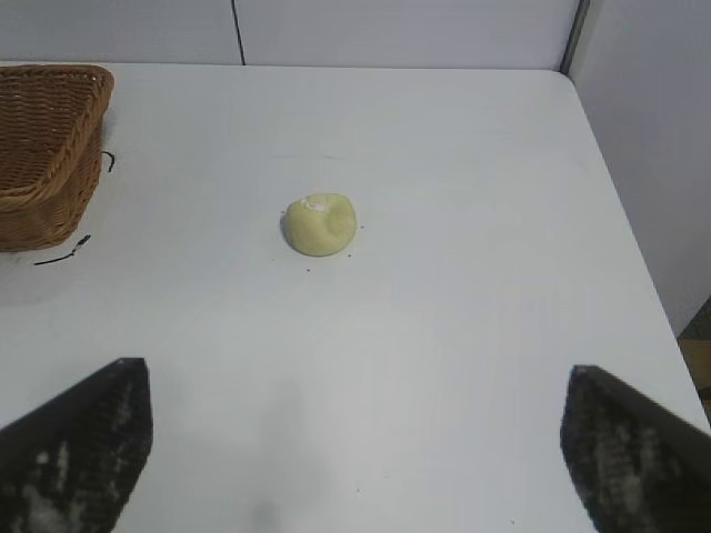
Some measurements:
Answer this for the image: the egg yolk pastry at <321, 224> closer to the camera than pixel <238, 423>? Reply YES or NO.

NO

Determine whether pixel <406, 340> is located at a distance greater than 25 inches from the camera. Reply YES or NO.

NO

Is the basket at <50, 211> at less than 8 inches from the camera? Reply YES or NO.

NO

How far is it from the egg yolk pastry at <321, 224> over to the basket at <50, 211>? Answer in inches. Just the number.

8.2

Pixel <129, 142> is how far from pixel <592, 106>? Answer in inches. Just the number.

20.1

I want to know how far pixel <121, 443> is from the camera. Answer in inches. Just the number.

4.2

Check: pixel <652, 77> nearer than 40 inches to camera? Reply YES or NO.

YES

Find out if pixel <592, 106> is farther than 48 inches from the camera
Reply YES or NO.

NO

